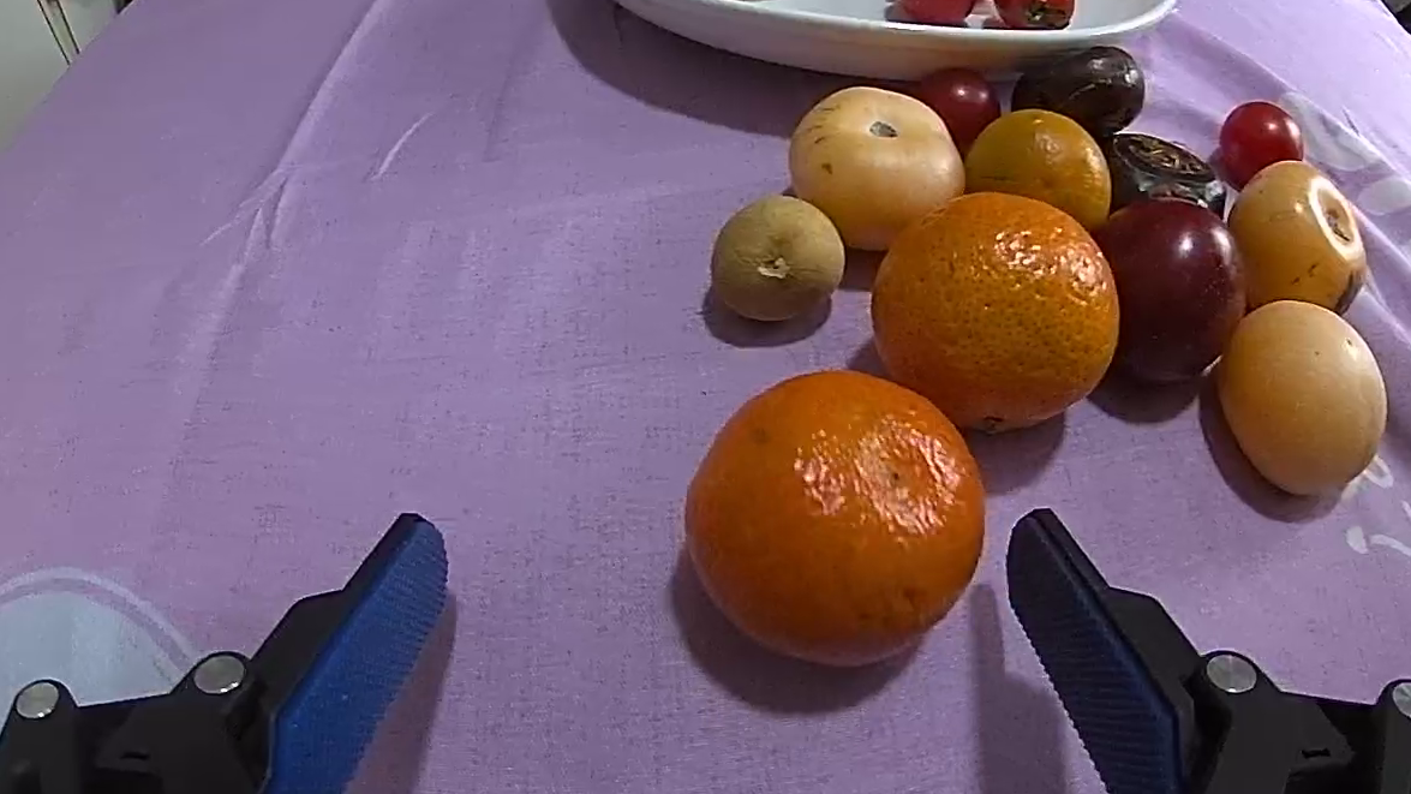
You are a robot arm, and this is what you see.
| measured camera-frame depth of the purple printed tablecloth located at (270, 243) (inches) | 7.8 |
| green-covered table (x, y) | no green-covered table visible |
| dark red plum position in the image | (1171, 287) |
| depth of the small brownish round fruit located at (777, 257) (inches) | 6.1 |
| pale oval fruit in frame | yes |
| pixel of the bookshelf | not in frame |
